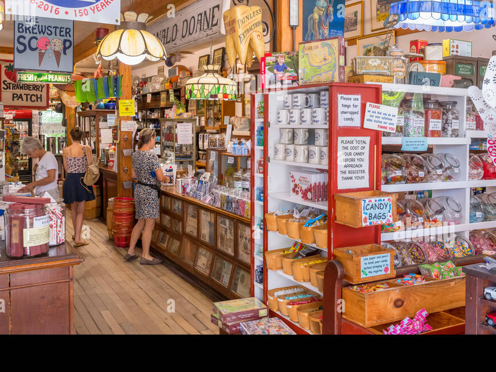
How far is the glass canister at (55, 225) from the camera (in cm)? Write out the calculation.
Edges: (51, 198), (54, 245)
Real size ≈ 34.1 cm
Size in the image = √((54 - 51)² + (245 - 198)²) = 47 px
Focal length ≈ 500 px
Distance = focal length × real size / size in the image = 500 × 34.1 / 47 = 362.8 cm
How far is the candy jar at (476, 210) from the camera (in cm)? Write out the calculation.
Edges: (474, 195), (474, 222)
Real size ≈ 20.7 cm
Size in the image = 222 - 195 = 27 px
Distance = focal length × real size / size in the image = 500 × 20.7 / 27 = 383.3 cm
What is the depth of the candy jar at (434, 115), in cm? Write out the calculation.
Edges: (432, 99), (433, 136)
Real size ≈ 26.8 cm
Size in the image = √((433 - 432)² + (136 - 99)²) = 37 px
Distance = focal length × real size / size in the image = 500 × 26.8 / 37 = 362.2 cm
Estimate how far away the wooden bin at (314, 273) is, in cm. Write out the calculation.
Edges: (325, 261), (314, 286)
Real size ≈ 18.3 cm
Size in the image = √((325 - 314)² + (286 - 261)²) = 27 px
Distance = focal length × real size / size in the image = 500 × 18.3 / 27 = 338.9 cm
